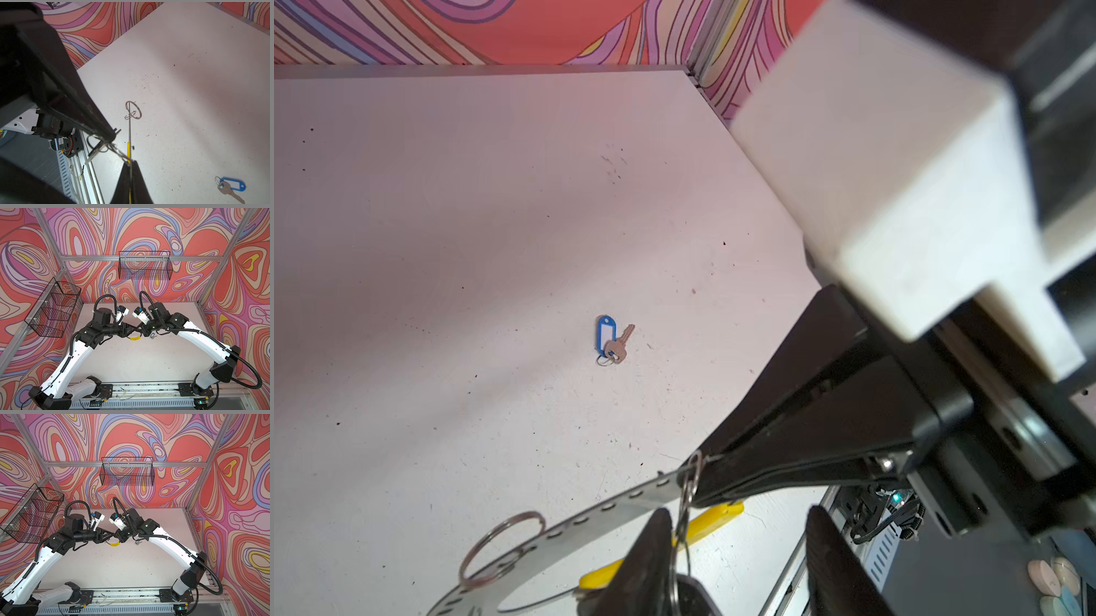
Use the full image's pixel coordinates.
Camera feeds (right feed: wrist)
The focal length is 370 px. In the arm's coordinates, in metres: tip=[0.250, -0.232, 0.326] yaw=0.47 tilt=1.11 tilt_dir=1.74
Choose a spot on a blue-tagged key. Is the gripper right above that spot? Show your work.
Blue-tagged key: pixel (608, 335)
Where the gripper would land: (548, 558)
Error right in the image ≈ 0.011 m
Error up in the image ≈ 0.212 m
Image right, in the arm's axes = (cos(yaw), sin(yaw)) = (cos(0.47), sin(0.47)) = (0.892, 0.453)
Image up, in the arm's axes = (-sin(yaw), cos(yaw)) = (-0.453, 0.892)
Move = error right * image right + error up * image up = 0.011 * (0.892, 0.453) + 0.212 * (-0.453, 0.892) = (-0.086, 0.194) m
New position = tip + move = (0.250, -0.232) + (-0.086, 0.194) = (0.164, -0.038) m
Length of the move = sqrt((-0.086)^2 + 0.194^2) = 0.212 m
Lined up (within 0.02 m)? 0.212 >= 0.02, so no
